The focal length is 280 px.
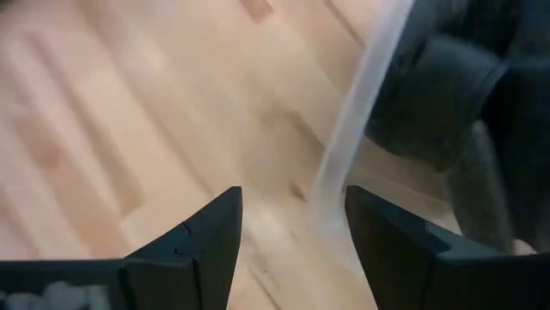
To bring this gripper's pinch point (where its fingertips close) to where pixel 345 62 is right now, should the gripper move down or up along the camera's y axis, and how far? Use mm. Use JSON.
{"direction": "up", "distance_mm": 109}

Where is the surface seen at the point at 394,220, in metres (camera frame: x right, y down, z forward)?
(0.033, 0.018, 0.075)

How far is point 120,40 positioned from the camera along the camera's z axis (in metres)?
0.290

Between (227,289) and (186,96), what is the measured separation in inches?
9.24

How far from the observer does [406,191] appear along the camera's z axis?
0.260 m

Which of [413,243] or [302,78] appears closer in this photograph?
[413,243]

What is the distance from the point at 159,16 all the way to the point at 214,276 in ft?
0.977

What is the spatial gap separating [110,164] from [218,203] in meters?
0.249

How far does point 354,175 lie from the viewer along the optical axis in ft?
0.869

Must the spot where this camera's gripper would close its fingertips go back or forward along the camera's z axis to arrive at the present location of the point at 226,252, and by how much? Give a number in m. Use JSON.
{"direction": "back", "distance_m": 0.029}

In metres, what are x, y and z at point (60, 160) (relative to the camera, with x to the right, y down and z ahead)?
(-0.225, 0.005, 0.290)

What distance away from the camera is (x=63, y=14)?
0.971ft

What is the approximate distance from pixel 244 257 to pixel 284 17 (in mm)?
239

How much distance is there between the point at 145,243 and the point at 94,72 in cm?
18.5

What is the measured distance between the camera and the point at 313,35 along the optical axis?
0.274m

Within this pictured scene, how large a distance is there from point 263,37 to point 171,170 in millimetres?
161

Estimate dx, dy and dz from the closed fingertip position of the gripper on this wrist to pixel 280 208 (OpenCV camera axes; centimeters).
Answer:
(-0.5, 3.3, 16.0)

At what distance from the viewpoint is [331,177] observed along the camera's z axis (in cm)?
26.6

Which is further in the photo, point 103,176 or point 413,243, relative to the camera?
point 103,176

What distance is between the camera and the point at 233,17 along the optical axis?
0.281 m

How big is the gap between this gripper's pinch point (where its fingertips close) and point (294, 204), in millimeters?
162

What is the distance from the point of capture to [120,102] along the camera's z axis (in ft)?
0.942

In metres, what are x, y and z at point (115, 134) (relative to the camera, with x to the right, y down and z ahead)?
(-0.164, -0.021, 0.286)

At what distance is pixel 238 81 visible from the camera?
0.912 ft
